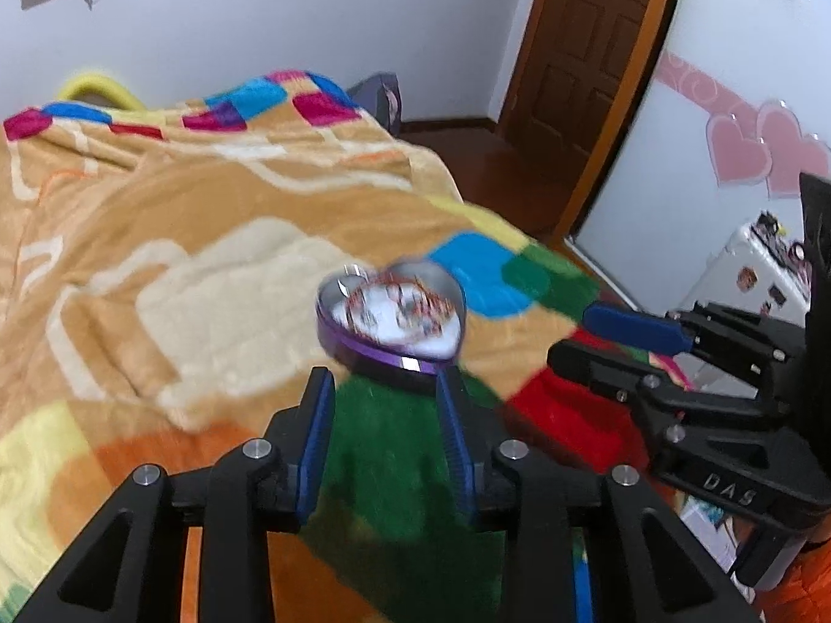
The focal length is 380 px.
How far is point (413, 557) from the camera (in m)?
0.149
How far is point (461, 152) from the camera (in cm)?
185.1
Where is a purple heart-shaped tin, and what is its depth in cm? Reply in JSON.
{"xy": [393, 351], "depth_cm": 21.2}
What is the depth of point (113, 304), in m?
0.232
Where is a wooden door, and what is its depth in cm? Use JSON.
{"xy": [595, 24], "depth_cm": 127.7}
